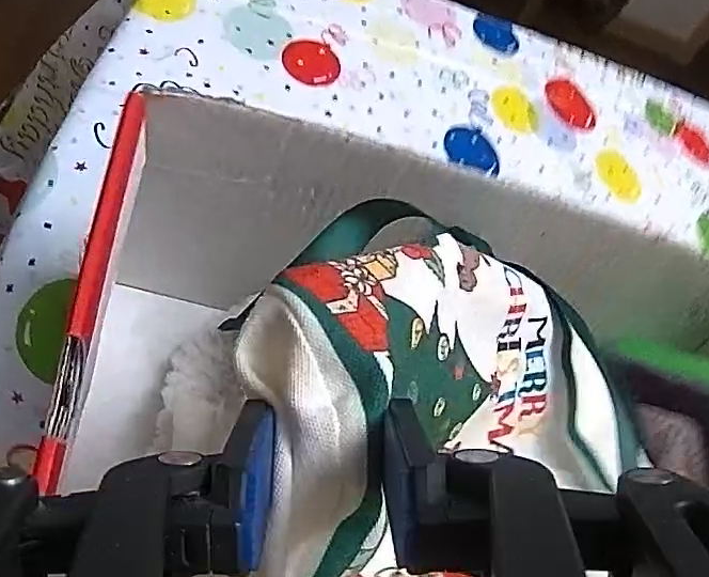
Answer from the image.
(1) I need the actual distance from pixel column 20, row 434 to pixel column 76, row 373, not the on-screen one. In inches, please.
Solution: Around 3.9 in, point to point.
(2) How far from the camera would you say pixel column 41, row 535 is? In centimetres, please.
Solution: 8.7 cm from the camera.
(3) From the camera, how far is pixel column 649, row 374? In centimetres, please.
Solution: 30.6 cm or so.
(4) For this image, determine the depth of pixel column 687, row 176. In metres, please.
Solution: It's 0.544 m away.
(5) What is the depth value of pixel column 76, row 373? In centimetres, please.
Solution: The depth is 19.1 cm.
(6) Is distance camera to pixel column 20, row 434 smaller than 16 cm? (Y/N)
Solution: N.
